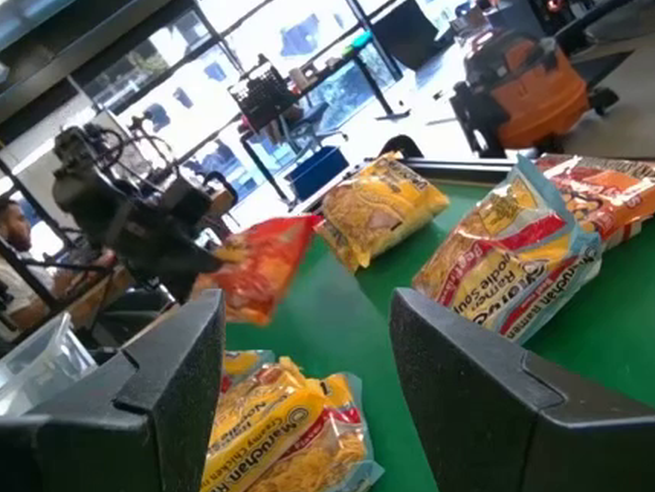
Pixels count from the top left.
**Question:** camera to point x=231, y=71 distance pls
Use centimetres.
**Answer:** 389.1 cm

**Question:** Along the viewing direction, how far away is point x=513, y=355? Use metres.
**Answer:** 0.079 m

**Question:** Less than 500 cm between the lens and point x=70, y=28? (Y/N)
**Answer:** Y

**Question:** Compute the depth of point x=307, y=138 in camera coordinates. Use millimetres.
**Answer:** 3830 mm

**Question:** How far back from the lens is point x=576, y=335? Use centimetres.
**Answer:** 33.7 cm

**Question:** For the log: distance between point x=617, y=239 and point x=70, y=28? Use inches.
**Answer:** 169.5 in

